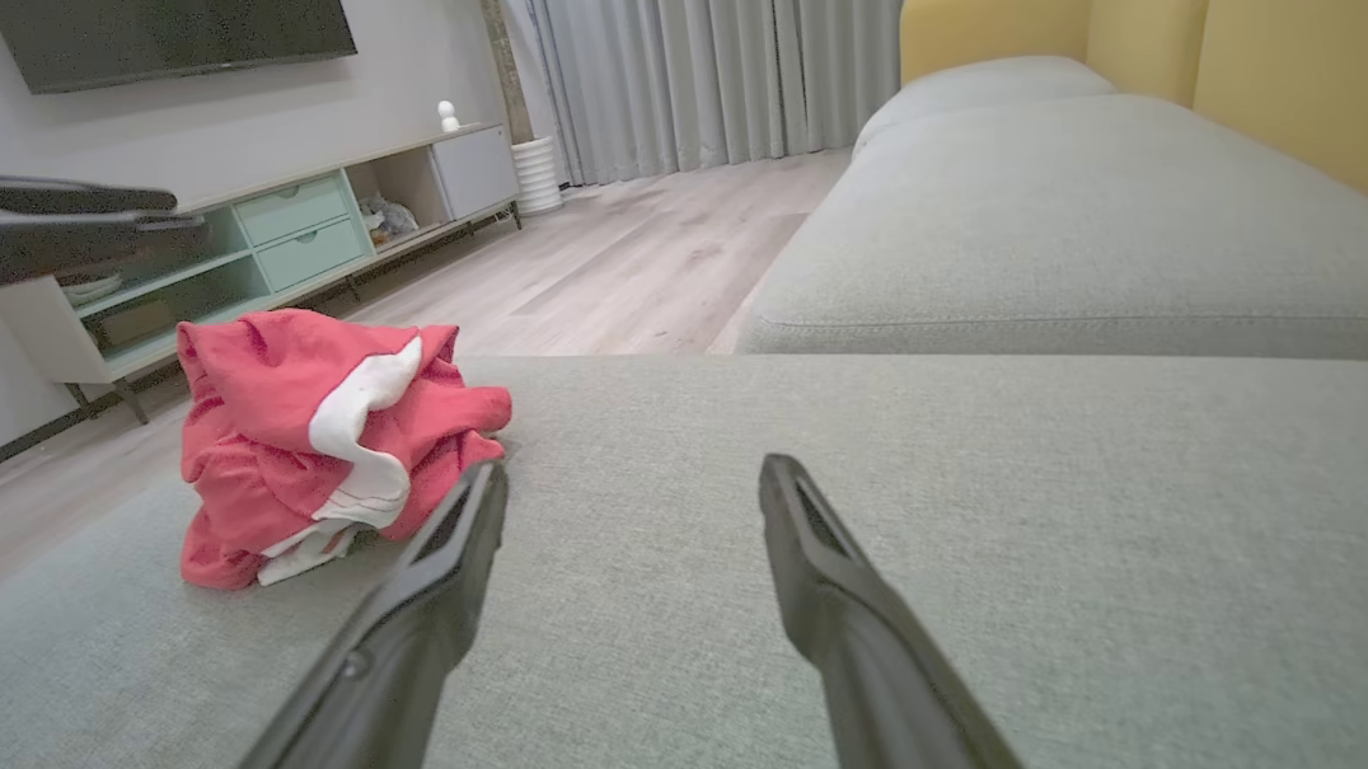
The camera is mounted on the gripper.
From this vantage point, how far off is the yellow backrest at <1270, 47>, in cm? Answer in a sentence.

The distance between the lens and the yellow backrest at <1270, 47> is 81.4 cm.

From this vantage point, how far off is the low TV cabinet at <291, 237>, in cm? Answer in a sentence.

The distance between the lens and the low TV cabinet at <291, 237> is 208.7 cm.

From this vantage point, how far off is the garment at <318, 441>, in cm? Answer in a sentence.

The distance between the lens and the garment at <318, 441> is 25.3 cm.

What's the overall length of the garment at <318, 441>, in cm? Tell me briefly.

The estimated length of the garment at <318, 441> is 16.1 cm.

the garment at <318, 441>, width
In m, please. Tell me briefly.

Edge to edge, the garment at <318, 441> spans 0.114 m.

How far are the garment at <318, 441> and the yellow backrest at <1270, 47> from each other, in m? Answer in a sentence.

The vector from the garment at <318, 441> to the yellow backrest at <1270, 47> has a length of 1.280 m.

